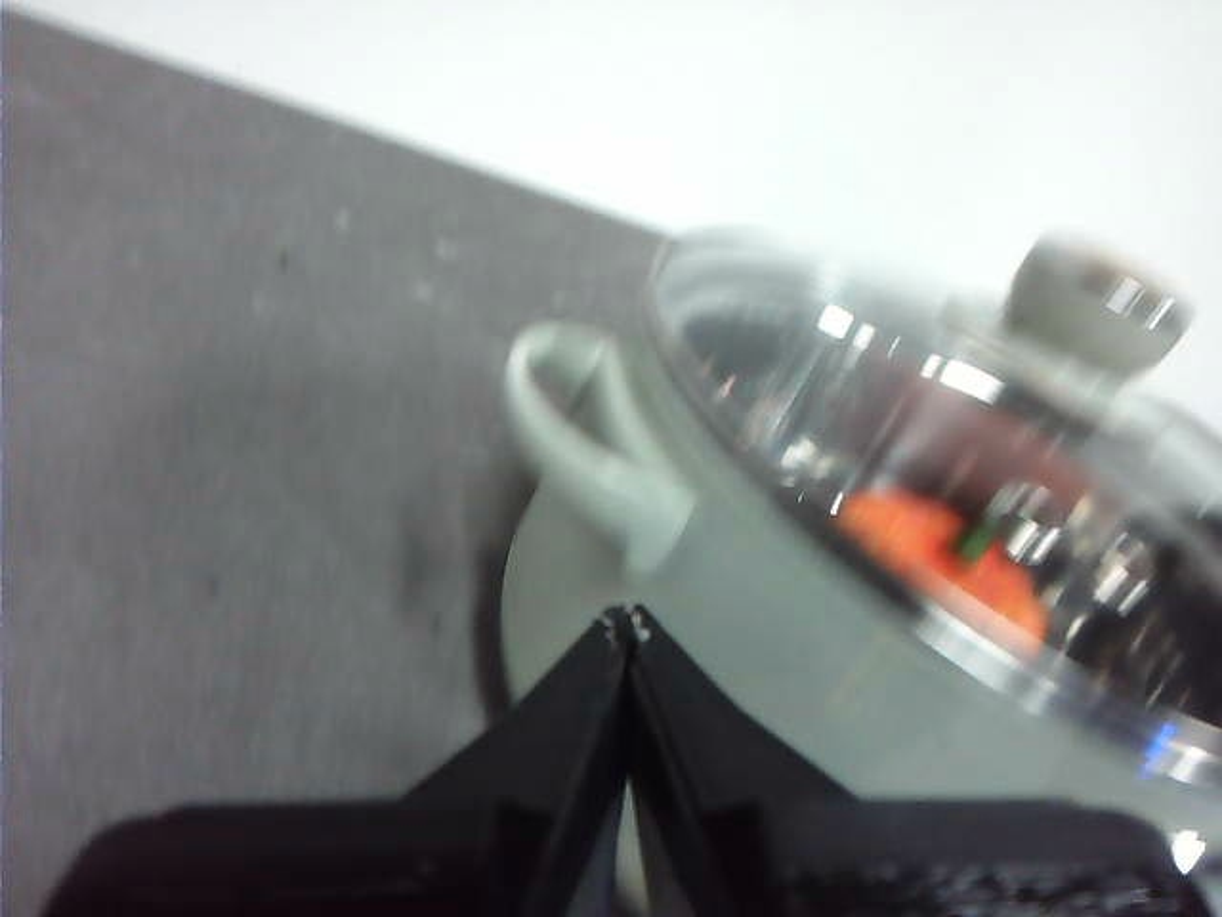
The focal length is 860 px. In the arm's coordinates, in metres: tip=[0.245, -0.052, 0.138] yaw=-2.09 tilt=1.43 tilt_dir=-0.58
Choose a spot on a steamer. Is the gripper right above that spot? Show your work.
Steamer: pixel (766, 631)
Where the gripper would land: below the image
Gap right in the image ≈ 0.046 m
Gap up in the image ≈ 0.050 m
Image right, in the arm's axes = (cos(yaw), sin(yaw)) = (cos(-2.09), sin(-2.09)) = (-0.496, -0.868)
Image up, in the arm's axes = (-sin(yaw), cos(yaw)) = (0.868, -0.496)
Move = gap right * image right + gap up * image up = 0.046 * (-0.496, -0.868) + 0.050 * (0.868, -0.496) = (0.021, -0.065) m
New position = tip + move = (0.245, -0.052) + (0.021, -0.065) = (0.266, -0.117) m
Length of the move = sqrt(0.021^2 + (-0.065)^2) = 0.068 m
Lined up (within 0.02 m)? 0.068 >= 0.02, so no
